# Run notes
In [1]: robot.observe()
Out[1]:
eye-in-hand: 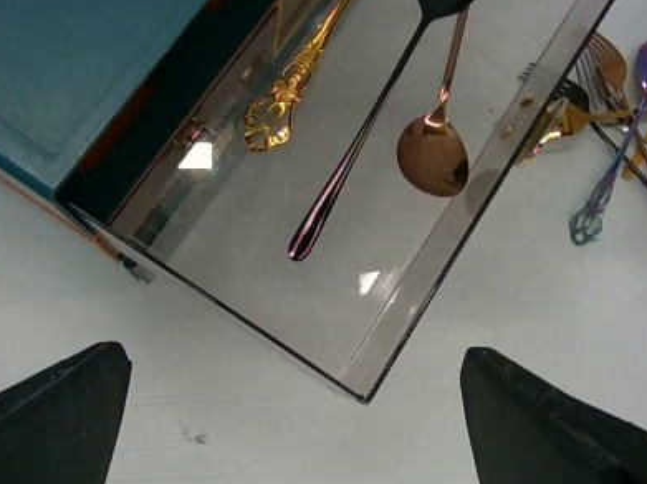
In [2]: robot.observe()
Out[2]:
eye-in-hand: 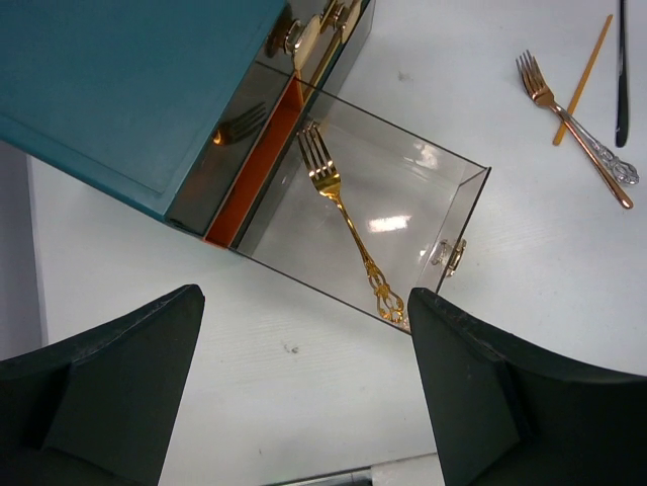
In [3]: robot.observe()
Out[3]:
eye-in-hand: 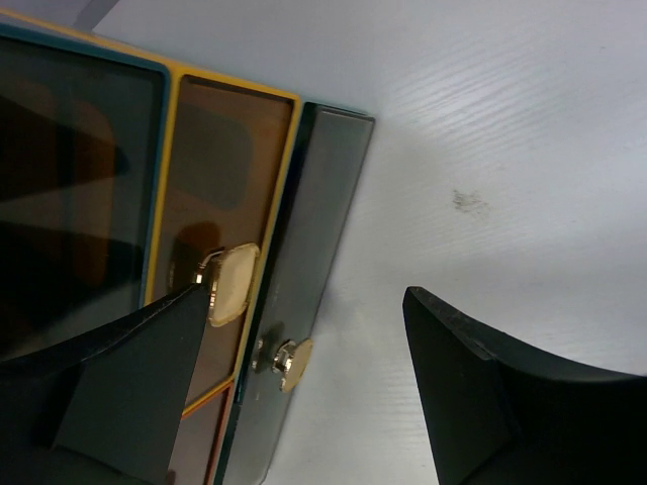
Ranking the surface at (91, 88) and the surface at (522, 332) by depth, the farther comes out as the surface at (522, 332).
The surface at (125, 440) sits 89 mm from the camera.
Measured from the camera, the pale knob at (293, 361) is 255 mm away.
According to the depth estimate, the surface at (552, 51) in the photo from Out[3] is 195 mm from the camera.
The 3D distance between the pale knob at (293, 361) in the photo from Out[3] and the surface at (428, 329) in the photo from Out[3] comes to 153 mm.
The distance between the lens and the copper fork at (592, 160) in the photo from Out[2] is 465 mm.
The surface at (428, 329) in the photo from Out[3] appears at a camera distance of 118 mm.
